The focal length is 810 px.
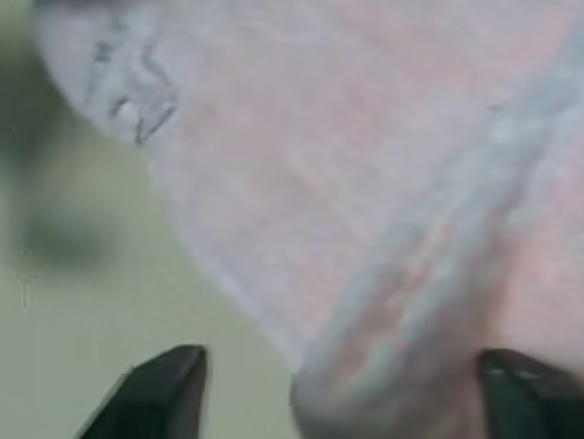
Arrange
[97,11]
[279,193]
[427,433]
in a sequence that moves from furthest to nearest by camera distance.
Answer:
[97,11], [279,193], [427,433]

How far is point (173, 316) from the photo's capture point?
222 mm

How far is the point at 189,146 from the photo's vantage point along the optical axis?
22.3 cm

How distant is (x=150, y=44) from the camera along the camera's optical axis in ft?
0.81

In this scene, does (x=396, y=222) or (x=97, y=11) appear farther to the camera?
(x=97, y=11)

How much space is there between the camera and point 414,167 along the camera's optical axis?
17.5cm

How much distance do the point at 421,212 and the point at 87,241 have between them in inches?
5.34

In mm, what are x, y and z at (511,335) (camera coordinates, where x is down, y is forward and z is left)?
(21, 149, -40)

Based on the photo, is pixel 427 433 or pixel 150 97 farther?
pixel 150 97

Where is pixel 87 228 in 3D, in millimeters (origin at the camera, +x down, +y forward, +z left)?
(3, 268, 68)

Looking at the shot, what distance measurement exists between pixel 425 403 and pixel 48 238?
17.5cm

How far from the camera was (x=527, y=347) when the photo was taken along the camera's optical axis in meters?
0.15

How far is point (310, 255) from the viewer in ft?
0.60

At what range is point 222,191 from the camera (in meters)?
0.21

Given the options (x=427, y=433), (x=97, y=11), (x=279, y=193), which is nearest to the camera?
(x=427, y=433)

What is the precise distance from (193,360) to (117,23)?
0.17 metres

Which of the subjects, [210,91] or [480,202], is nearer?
[480,202]

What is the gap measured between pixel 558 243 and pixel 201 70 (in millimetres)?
118

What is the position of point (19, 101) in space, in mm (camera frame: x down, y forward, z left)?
(-49, 338, 113)

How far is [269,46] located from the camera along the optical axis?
0.22m

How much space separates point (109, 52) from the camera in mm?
257

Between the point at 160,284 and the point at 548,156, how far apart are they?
0.12 m

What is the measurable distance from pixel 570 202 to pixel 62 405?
159 millimetres
